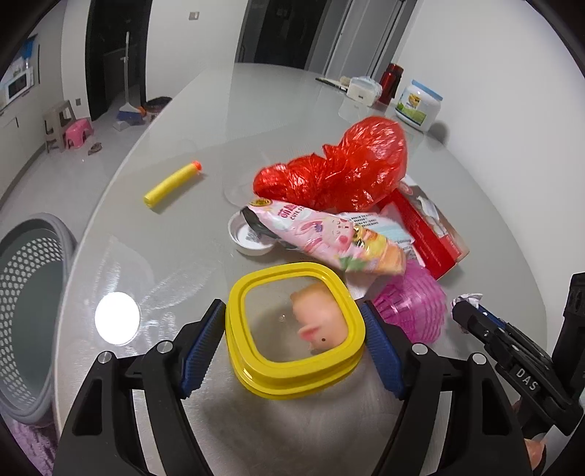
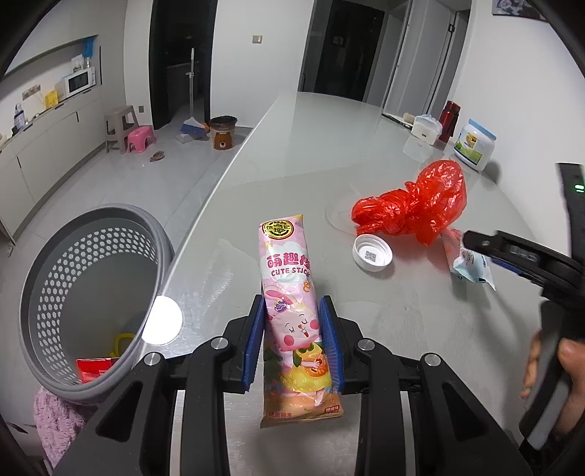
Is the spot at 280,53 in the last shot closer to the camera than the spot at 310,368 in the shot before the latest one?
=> No.
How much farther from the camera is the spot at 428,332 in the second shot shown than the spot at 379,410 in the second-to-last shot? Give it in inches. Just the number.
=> 1.9
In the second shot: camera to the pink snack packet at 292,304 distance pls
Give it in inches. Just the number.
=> 4.5
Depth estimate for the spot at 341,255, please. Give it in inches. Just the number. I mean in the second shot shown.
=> 8.5
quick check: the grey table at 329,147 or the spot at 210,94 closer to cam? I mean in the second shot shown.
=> grey table at 329,147
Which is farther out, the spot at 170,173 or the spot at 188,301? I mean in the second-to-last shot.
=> spot at 170,173
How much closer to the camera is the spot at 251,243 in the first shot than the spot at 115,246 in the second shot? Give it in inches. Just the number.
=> 4.3
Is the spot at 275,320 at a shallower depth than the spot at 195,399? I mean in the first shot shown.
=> No.
